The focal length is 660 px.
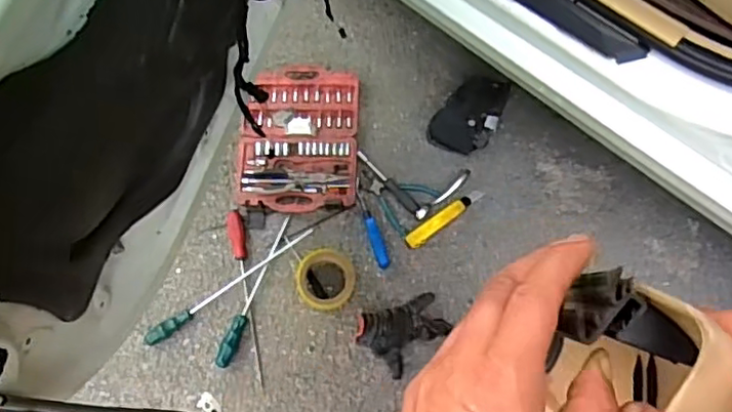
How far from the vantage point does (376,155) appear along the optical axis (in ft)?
4.257

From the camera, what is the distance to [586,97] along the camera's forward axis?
107.0cm

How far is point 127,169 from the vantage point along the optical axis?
2.284 feet

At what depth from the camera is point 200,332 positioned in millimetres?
1229

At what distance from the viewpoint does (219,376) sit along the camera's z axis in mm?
1214

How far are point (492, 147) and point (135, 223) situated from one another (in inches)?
28.93

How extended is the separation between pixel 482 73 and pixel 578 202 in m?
0.313

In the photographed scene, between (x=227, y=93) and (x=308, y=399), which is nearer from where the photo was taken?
(x=227, y=93)

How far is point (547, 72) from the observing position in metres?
1.089

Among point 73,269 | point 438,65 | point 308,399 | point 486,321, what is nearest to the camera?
point 486,321

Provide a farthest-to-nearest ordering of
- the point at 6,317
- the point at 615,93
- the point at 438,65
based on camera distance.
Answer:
the point at 438,65 > the point at 615,93 > the point at 6,317

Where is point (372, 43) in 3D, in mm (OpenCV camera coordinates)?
(14, -335, 1365)

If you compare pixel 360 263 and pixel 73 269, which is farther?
pixel 360 263

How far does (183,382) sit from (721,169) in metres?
0.971

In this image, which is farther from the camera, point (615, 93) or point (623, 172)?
point (623, 172)

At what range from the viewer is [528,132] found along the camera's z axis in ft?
4.298

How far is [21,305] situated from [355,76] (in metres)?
0.865

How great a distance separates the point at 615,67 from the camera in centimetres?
100.8

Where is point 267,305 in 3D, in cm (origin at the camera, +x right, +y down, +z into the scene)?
(-18.6, 18.8, 124.6)

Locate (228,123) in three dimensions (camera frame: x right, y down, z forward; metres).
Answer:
(-0.189, -0.113, 0.906)

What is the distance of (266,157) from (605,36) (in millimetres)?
639

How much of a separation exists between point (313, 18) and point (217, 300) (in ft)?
1.980

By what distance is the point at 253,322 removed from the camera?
1.232 m
